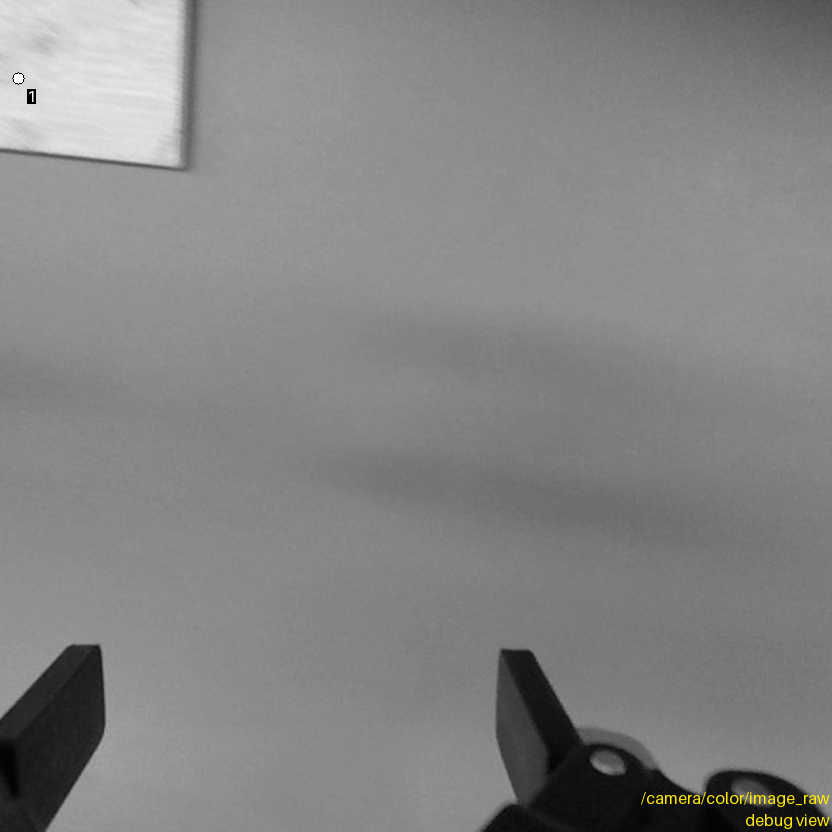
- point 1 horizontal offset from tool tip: 19 centimetres to the left
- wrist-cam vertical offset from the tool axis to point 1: 24 centimetres up
